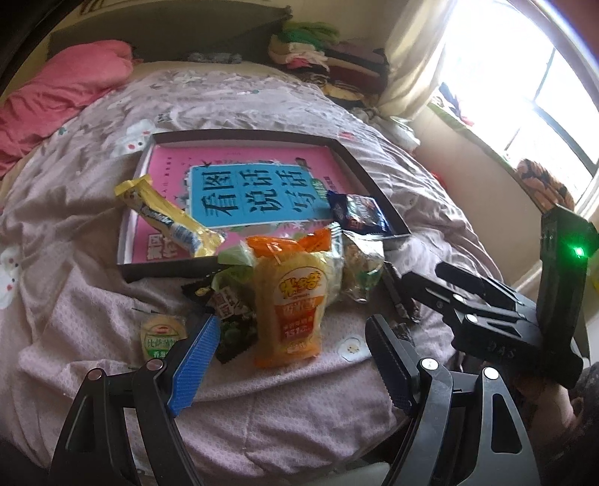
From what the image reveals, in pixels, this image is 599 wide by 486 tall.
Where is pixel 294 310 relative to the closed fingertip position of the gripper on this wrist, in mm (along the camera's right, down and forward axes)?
(0, -2, 8)

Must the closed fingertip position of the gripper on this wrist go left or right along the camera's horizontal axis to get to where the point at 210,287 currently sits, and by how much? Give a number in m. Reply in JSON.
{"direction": "left", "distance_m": 0.060}

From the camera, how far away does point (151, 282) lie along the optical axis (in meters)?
0.154

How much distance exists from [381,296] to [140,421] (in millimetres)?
232

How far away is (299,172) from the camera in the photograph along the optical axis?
0.318 m

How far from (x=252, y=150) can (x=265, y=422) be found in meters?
0.342

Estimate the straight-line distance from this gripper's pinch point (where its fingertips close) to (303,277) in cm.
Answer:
2.3

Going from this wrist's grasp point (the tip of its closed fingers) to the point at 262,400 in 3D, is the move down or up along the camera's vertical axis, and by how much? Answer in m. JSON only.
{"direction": "down", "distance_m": 0.070}

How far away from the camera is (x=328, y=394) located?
159 millimetres

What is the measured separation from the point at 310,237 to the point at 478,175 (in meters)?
1.731

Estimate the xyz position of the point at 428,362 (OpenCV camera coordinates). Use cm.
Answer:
(4.9, 4.0, 6.9)

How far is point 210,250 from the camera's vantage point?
196 mm

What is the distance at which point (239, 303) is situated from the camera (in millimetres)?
158

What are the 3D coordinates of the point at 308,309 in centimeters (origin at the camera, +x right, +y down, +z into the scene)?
(0.9, 3.4, 14.5)

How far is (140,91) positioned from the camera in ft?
1.452

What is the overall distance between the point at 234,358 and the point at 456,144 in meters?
1.893

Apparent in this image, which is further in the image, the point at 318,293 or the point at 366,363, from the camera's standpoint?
the point at 366,363

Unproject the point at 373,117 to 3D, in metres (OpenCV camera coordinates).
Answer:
(0.555, -0.972, 1.348)

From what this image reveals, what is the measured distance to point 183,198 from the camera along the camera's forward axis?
23.3cm

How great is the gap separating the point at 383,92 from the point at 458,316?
2020mm

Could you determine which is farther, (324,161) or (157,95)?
(157,95)

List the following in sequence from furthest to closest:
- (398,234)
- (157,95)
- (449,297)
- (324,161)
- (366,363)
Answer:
1. (157,95)
2. (324,161)
3. (398,234)
4. (366,363)
5. (449,297)

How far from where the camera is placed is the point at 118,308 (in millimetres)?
127

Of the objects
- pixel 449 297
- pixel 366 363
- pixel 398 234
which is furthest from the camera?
pixel 398 234

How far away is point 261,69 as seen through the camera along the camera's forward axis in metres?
1.098

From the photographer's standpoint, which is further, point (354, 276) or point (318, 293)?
point (354, 276)

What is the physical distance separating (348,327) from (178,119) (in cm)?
46.7
